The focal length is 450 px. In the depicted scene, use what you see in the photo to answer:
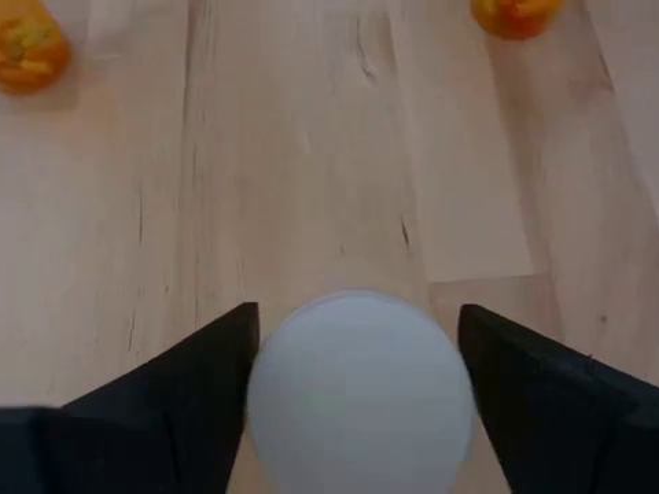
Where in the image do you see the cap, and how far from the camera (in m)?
(363, 391), 0.087 m

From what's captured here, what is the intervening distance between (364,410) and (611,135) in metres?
0.167

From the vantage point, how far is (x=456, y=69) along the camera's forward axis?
0.195m

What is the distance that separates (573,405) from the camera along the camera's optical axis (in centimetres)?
6.7

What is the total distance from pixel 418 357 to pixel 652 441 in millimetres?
42

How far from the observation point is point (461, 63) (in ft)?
0.643

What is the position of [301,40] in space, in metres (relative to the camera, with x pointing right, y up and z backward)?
(-0.013, 0.093, -0.201)

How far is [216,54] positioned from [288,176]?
0.233 feet

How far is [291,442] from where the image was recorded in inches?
3.34

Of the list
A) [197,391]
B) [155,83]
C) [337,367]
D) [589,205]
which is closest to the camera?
[197,391]

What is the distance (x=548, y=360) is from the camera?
75mm

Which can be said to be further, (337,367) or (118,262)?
(118,262)

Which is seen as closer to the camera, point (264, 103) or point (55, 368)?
point (55, 368)

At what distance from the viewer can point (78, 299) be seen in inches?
6.33

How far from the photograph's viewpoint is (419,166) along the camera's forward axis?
179 millimetres

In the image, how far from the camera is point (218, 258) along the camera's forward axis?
0.166 meters

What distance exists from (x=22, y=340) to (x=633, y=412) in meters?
0.179

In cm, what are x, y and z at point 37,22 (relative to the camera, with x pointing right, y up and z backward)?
(-11.8, 9.1, -17.8)
